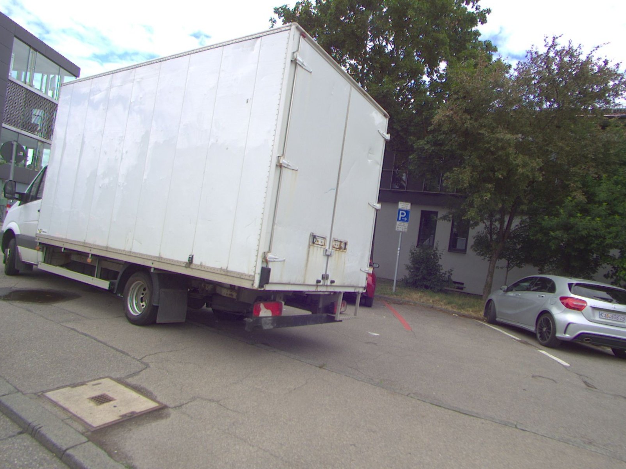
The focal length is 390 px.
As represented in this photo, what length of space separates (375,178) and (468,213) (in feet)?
21.6

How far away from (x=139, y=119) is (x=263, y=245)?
2778 millimetres

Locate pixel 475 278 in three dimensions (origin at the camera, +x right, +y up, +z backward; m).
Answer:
(7.40, -1.91, -17.08)

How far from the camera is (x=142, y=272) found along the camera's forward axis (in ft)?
18.4

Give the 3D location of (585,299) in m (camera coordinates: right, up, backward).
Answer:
(5.08, -1.17, -6.93)

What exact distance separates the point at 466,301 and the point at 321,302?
9.71 metres

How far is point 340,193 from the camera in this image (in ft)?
15.6

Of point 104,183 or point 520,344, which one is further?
point 520,344

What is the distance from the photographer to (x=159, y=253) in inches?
184

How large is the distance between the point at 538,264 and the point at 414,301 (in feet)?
17.3

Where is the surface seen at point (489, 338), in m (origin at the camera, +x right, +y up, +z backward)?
(3.48, -1.97, -7.39)

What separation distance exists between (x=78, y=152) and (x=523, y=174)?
10007mm

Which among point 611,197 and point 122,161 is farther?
point 611,197

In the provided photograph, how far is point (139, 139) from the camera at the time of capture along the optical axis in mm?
5204

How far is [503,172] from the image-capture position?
10171 mm

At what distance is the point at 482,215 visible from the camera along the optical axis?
1286 centimetres

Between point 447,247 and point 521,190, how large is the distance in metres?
7.46

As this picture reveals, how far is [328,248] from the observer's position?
465 cm

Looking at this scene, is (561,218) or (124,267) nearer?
(124,267)

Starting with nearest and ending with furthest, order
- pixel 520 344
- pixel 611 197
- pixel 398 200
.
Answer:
pixel 520 344
pixel 611 197
pixel 398 200

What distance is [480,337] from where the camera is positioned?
7387 millimetres

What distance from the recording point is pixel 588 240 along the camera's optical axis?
992 cm

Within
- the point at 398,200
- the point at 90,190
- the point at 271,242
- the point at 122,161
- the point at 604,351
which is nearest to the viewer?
the point at 271,242
